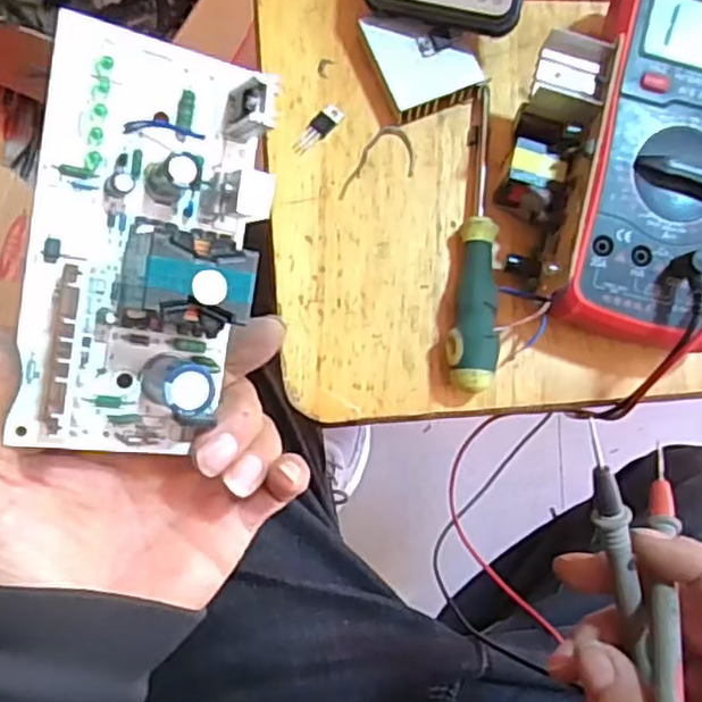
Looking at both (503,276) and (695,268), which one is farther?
(503,276)

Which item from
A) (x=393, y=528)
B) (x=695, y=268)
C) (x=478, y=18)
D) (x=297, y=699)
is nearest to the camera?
(x=695, y=268)

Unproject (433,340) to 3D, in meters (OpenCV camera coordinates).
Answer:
(0.041, -0.005, 0.365)

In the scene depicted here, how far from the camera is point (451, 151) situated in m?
0.380

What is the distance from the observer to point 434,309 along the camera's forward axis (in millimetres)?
367

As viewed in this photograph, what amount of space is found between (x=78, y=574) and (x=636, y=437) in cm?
76.9

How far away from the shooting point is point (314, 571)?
1.464 feet

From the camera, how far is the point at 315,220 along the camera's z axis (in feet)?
1.227

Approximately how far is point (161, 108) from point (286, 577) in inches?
10.57

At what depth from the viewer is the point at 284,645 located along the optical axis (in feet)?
1.390

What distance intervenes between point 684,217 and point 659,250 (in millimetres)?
19

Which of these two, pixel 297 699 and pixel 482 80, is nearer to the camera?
pixel 482 80

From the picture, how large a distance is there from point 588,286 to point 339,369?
125mm

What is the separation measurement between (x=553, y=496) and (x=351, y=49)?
2.142 ft

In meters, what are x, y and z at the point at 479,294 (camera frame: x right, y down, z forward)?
(0.061, -0.026, 0.345)

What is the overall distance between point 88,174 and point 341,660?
30.5 centimetres

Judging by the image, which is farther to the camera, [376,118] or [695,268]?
[376,118]

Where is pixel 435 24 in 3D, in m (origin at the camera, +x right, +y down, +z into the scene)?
(0.043, -0.162, 0.369)

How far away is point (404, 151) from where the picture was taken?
1.241ft

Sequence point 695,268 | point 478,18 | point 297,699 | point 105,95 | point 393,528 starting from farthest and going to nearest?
1. point 393,528
2. point 297,699
3. point 478,18
4. point 695,268
5. point 105,95

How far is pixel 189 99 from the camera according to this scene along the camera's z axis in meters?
0.272

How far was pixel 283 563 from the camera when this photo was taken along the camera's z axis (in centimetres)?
43.0

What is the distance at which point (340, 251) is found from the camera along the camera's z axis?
0.371 m
